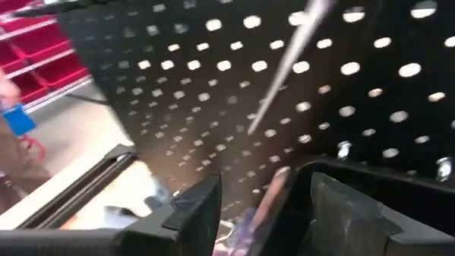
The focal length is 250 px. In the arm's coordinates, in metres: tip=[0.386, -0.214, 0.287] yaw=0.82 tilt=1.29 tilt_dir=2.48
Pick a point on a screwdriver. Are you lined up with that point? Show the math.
Screwdriver: pixel (285, 64)
Where the gripper would land, going straight down: (279, 215)
Gap right in the image ~ 0.019 m
Gap up in the image ~ 0.050 m
Image right, in the arm's axes = (cos(yaw), sin(yaw)) = (cos(0.82), sin(0.82)) = (0.682, 0.731)
Image up, in the arm's axes = (-sin(yaw), cos(yaw)) = (-0.731, 0.682)
Move = gap right * image right + gap up * image up = 0.019 * (0.682, 0.731) + 0.050 * (-0.731, 0.682) = (-0.024, 0.048) m
New position = tip + move = (0.386, -0.214) + (-0.024, 0.048) = (0.362, -0.166) m
Distance to move = sqrt((-0.024)**2 + 0.048**2) = 0.054 m
Lined up (within 0.02 m)? 0.054 >= 0.02, so no
